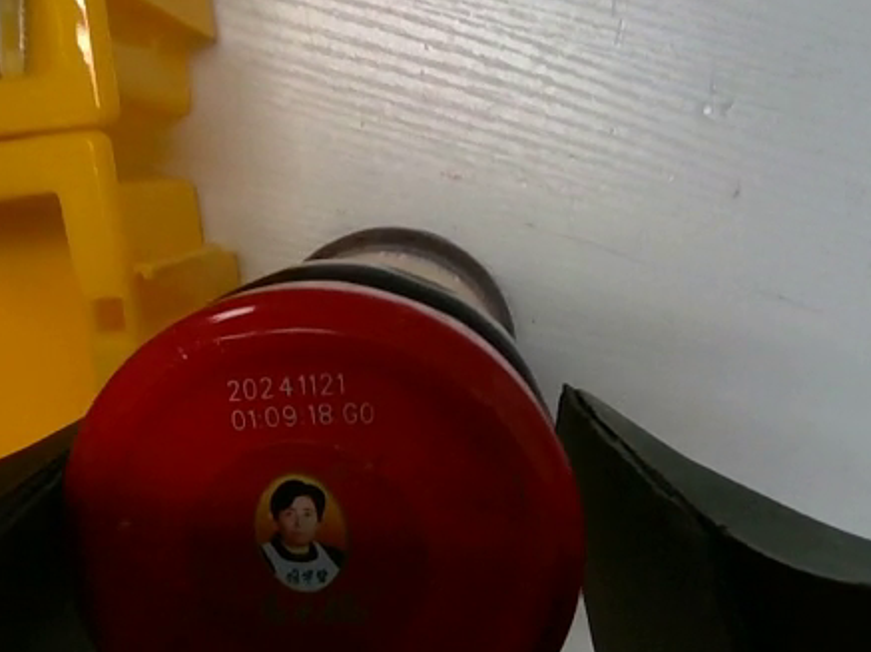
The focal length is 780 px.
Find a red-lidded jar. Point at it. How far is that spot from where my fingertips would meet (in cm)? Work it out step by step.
Where the fingertips would meet: at (364, 406), depth ≈ 14.9 cm
Red-lidded jar: at (319, 485), depth ≈ 9.2 cm
Forward = object depth − fingertip depth = 9.2 − 14.9 = -5.7 cm
Right of the fingertips ≈ -0.3 cm
Down from the fingertips ≈ 0.3 cm
Straight-line distance = √(forward² + right² + down²) = √((-5.7)² + (-0.3)² + 0.3²) = 5.7 cm
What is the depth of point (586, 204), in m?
0.22
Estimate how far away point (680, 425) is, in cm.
22.7
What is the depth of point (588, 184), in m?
0.22
